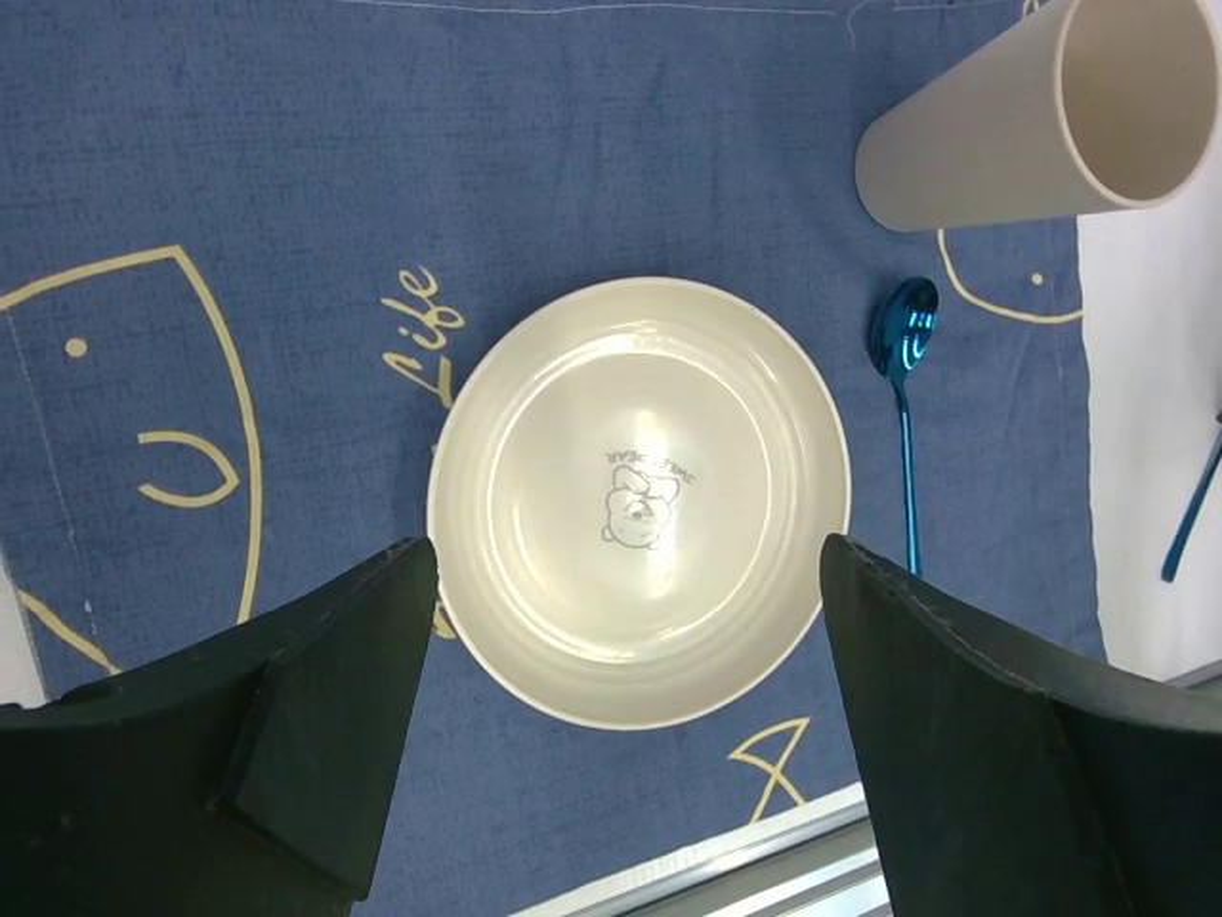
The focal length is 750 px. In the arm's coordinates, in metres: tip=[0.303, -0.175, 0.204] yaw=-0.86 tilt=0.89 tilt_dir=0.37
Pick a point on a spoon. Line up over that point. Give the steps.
Spoon: pixel (905, 421)
Spot straight below the gripper: (475, 488)
Error right in the picture ≈ 0.231 m
Error up in the picture ≈ 0.026 m
Picture right, in the arm's axes = (cos(yaw), sin(yaw)) = (cos(-0.86), sin(-0.86)) = (0.652, -0.758)
Picture up, in the arm's axes = (-sin(yaw), cos(yaw)) = (0.758, 0.652)
Move = error right × picture right + error up × picture up = 0.231 × (0.652, -0.758) + 0.026 × (0.758, 0.652) = (0.170, -0.158) m
New position = tip + move = (0.303, -0.175) + (0.170, -0.158) = (0.473, -0.333) m
Length of the move = √(0.170² + (-0.158)²) = 0.232 m
Lined up already (within 0.02 m)? 0.232 ≥ 0.02, so no
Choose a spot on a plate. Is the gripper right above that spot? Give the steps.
Plate: pixel (640, 501)
Spot straight below the gripper: (475, 488)
Error right in the picture ≈ 0.078 m
Error up in the picture ≈ -0.010 m
Picture right, in the arm's axes = (cos(yaw), sin(yaw)) = (cos(-0.86), sin(-0.86)) = (0.652, -0.758)
Picture up, in the arm's axes = (-sin(yaw), cos(yaw)) = (0.758, 0.652)
Move = error right × picture right + error up × picture up = 0.078 × (0.652, -0.758) + (-0.010) × (0.758, 0.652) = (0.043, -0.066) m
New position = tip + move = (0.303, -0.175) + (0.043, -0.066) = (0.346, -0.241) m
Length of the move = √(0.043² + (-0.066)²) = 0.079 m
Lined up (within 0.02 m)? 0.079 ≥ 0.02, so no
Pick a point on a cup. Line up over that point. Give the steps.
Cup: pixel (1032, 119)
Spot straight below the gripper: (475, 488)
Error right in the picture ≈ 0.183 m
Error up in the picture ≈ 0.135 m
Picture right, in the arm's axes = (cos(yaw), sin(yaw)) = (cos(-0.86), sin(-0.86)) = (0.652, -0.758)
Picture up, in the arm's axes = (-sin(yaw), cos(yaw)) = (0.758, 0.652)
Move = error right × picture right + error up × picture up = 0.183 × (0.652, -0.758) + 0.135 × (0.758, 0.652) = (0.222, -0.051) m
New position = tip + move = (0.303, -0.175) + (0.222, -0.051) = (0.525, -0.226) m
Length of the move = √(0.222² + (-0.051)²) = 0.228 m
Lined up already (within 0.02 m)? 0.228 ≥ 0.02, so no
